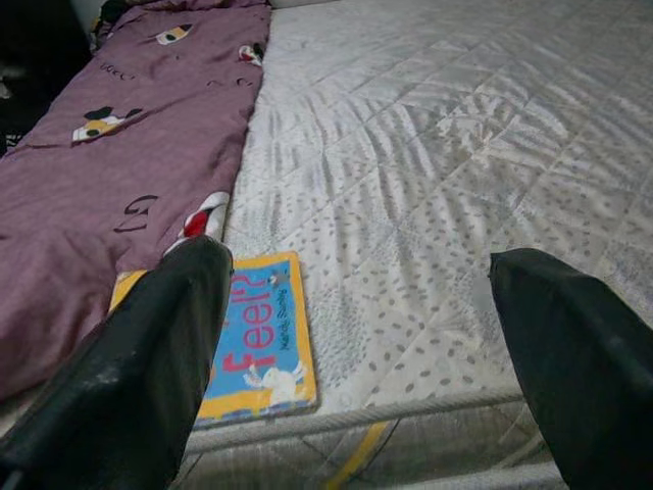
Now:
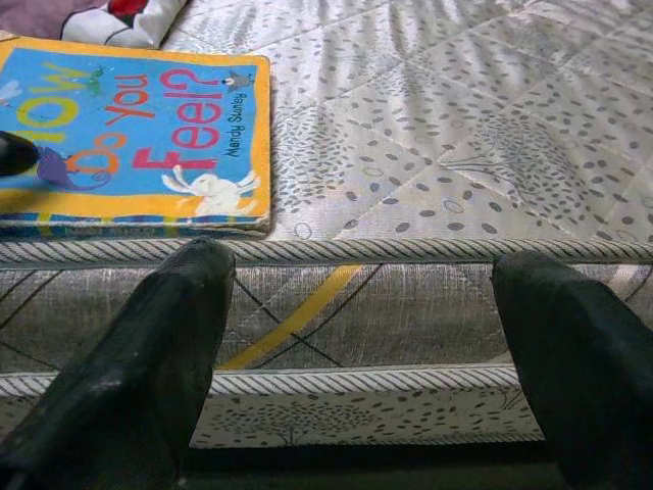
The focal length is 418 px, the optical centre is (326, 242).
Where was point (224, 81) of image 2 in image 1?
[269, 279]
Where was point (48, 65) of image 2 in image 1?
hidden
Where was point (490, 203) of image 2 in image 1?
[467, 357]
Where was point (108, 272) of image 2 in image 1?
[229, 451]
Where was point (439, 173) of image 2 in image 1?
[430, 335]
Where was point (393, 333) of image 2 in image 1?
[415, 463]
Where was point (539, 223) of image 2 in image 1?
[502, 369]
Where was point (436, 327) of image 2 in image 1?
[443, 455]
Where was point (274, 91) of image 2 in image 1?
[307, 276]
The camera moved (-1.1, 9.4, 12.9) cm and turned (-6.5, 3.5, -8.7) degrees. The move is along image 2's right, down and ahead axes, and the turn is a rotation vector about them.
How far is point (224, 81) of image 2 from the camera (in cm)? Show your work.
In image 1: (269, 279)
Lens distortion: small
With the camera's turn undone = (269, 279) rotated by (6.5, -3.5, 8.7) degrees = (242, 221)
Disparity in y = 221 - 81 = 140 px
Pixels from centre = 221 - 242 = -21 px
Depth = (focal length * move down - pixels from centre * move ahead) / disparity = (418 * 9.4 - (-21) * 12.9) / 140 = (3929.2 - (-270.9)) / 140 = 4200.1 / 140 = 30.0 cm
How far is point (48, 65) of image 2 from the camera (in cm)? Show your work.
In image 1: hidden, so can't triangulate
Estimated depth ~ 28.0 cm
